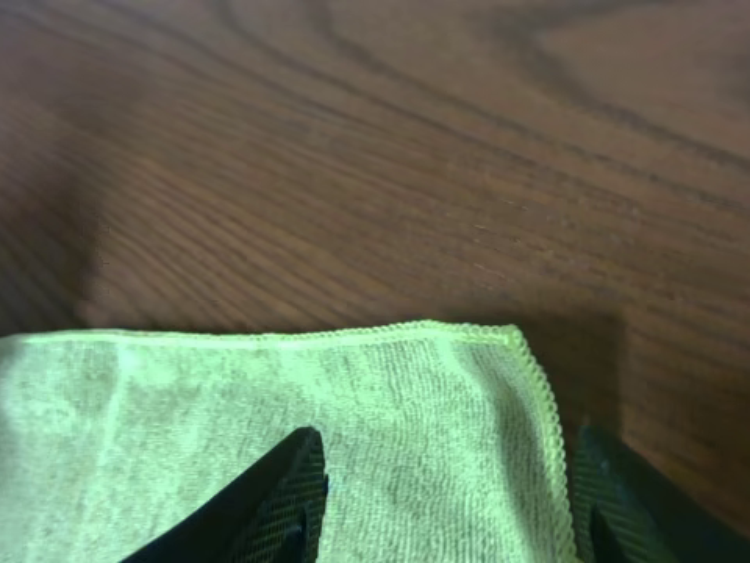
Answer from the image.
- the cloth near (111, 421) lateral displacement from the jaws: Left: 12 cm
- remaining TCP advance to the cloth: 7 cm
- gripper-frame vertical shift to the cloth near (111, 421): Down: 5 cm
